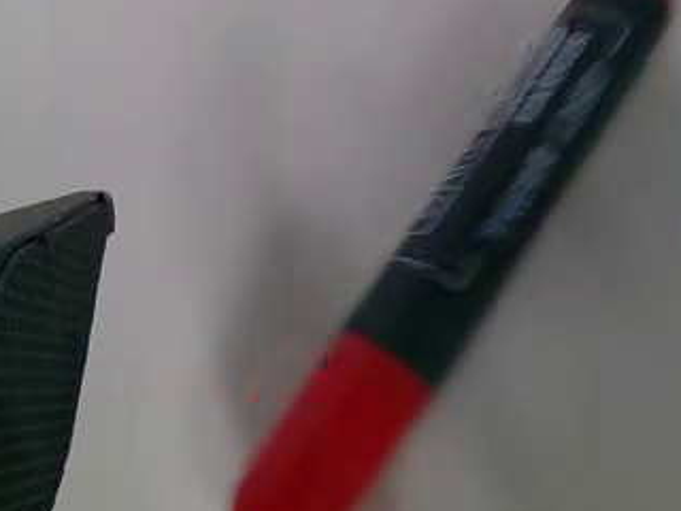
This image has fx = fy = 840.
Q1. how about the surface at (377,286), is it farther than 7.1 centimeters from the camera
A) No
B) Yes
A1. B

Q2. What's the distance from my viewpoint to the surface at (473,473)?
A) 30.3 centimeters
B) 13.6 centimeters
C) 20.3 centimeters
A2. B

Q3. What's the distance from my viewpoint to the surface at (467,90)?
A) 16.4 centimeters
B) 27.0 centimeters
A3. A

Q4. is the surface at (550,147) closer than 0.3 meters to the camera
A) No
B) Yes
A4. B

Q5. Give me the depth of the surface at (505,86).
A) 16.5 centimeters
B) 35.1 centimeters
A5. A

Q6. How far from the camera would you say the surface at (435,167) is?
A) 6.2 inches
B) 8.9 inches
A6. A

